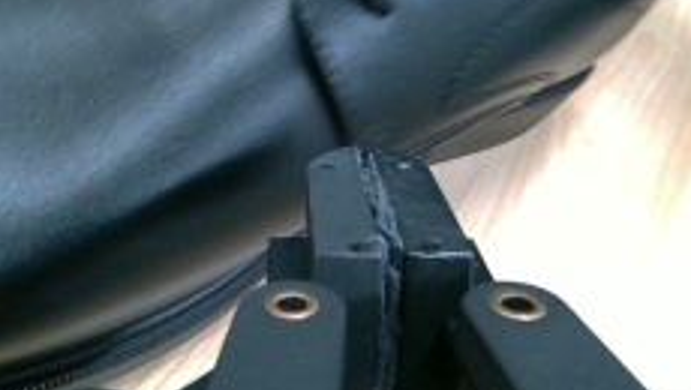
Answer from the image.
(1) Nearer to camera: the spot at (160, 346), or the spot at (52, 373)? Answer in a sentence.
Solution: The spot at (160, 346) and the spot at (52, 373) differ in depth, and the closer of them is the spot at (52, 373).
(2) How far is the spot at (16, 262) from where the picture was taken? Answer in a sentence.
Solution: From where the picture was taken, the spot at (16, 262) is about 11.3 cm away.
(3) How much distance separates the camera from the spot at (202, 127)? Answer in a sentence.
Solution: The spot at (202, 127) lies at roughly 12.9 cm from the camera.
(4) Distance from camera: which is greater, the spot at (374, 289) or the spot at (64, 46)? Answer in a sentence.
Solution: Given the spot at (374, 289) and the spot at (64, 46), the farther one from the lens is the spot at (64, 46).
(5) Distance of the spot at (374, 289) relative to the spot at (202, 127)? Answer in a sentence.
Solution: Going straight from the spot at (202, 127) to the spot at (374, 289) covers 6.2 cm.
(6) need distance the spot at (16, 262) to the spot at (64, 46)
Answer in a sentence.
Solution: Going straight from the spot at (16, 262) to the spot at (64, 46) covers 4.2 cm.
